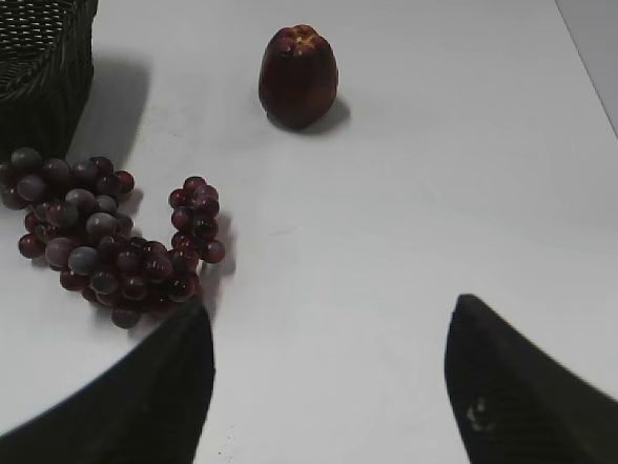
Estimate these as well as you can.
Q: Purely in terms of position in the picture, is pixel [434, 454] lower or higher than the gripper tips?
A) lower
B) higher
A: A) lower
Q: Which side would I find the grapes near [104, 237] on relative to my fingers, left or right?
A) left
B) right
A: A) left
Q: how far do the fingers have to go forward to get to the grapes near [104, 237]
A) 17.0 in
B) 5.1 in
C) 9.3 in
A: C) 9.3 in
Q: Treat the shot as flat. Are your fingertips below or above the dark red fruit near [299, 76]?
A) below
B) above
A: A) below
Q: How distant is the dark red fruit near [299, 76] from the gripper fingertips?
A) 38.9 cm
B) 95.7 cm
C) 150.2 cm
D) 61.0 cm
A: A) 38.9 cm
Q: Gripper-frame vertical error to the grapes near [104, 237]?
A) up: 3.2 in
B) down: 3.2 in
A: B) down: 3.2 in
